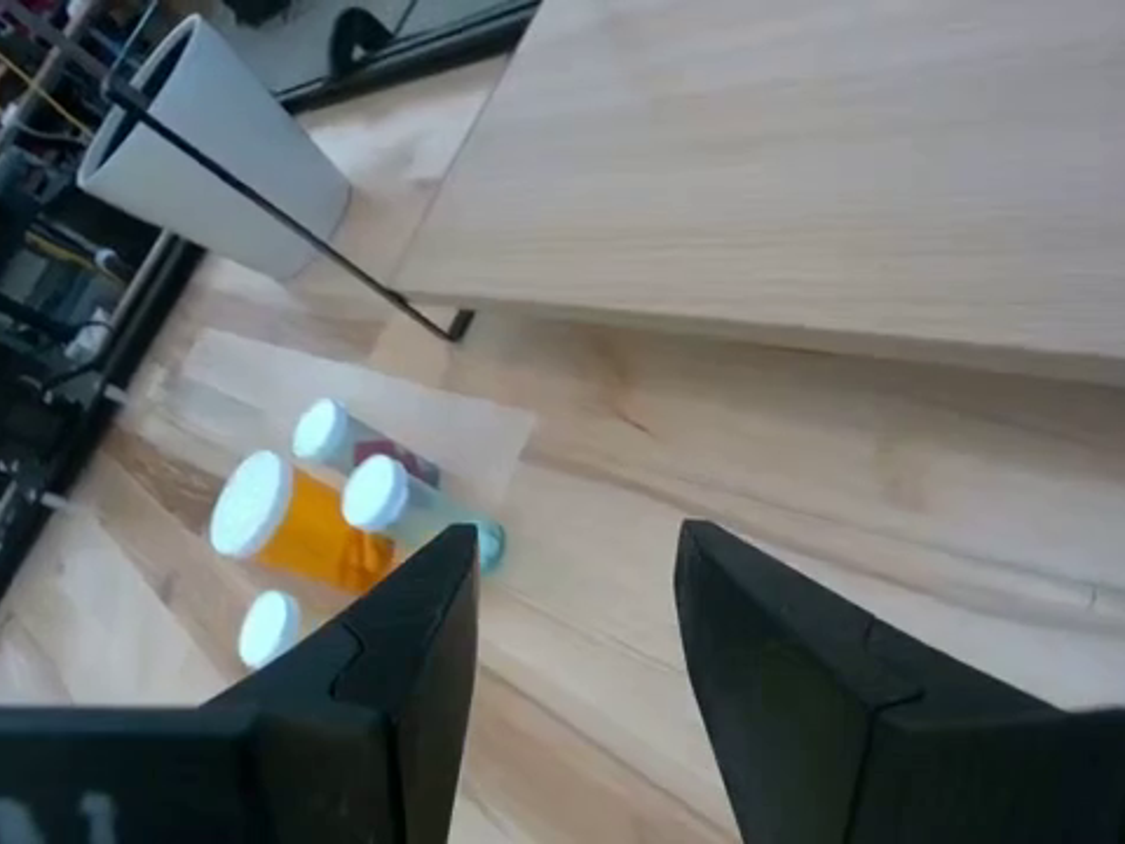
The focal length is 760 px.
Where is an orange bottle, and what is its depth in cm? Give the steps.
Pixel: (277, 526)
Edges: (221, 494), (393, 551)
Size in pixels = √((393 - 221)² + (551 - 494)²) = 181 px
Real size ≈ 7.5 cm
Distance = focal length × real size / size in pixels = 760 × 7.5 / 181 = 31.5 cm
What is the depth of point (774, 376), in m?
0.247
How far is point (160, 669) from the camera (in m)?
0.418
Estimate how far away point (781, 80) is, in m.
0.239
